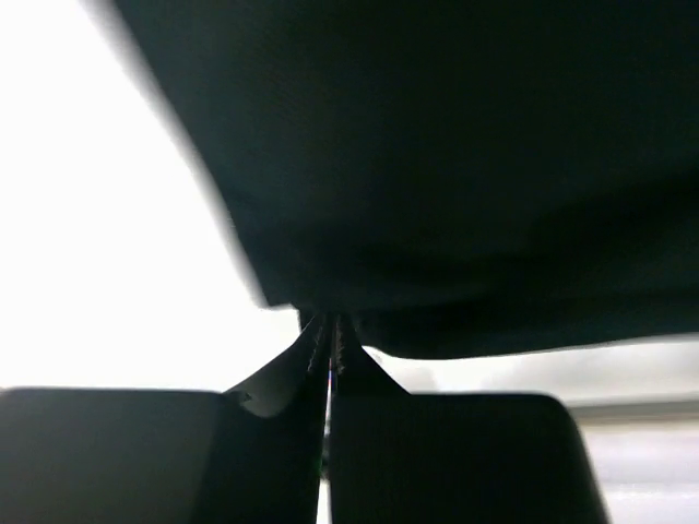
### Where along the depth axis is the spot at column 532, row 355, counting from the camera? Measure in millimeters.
About 180 millimeters.

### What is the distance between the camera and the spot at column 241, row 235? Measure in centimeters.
About 13.7 centimeters.

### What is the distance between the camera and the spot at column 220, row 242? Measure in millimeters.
About 142 millimeters.

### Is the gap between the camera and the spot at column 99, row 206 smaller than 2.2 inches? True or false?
False.

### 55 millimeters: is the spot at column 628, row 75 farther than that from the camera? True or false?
True.

